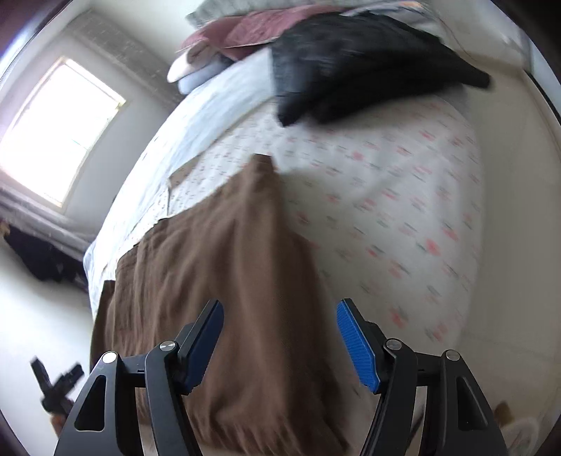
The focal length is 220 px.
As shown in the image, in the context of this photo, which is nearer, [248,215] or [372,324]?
[372,324]

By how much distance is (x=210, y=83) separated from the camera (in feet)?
3.436

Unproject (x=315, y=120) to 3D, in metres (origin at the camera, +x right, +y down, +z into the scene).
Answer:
(0.056, -0.205, 0.311)

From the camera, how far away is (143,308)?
0.923 ft

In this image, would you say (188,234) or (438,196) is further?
(188,234)

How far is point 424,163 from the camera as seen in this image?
0.193 meters

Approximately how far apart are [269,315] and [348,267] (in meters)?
0.089

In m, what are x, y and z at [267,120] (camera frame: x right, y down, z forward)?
(-0.029, -0.256, 0.392)

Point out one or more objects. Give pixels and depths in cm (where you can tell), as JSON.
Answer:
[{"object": "black quilted cushion", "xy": [354, 66], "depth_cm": 19.6}, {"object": "bright window", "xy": [59, 129]}]

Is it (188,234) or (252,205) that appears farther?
(188,234)

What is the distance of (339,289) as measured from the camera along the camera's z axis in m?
0.198

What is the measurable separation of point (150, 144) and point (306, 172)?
139.9 cm

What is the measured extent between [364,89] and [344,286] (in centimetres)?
25.7

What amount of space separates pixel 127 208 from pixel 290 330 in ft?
3.198

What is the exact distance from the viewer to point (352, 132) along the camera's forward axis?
0.860 feet

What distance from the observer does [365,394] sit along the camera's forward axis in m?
0.142

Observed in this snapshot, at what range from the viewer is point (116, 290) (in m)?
0.347

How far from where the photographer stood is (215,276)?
0.228 metres
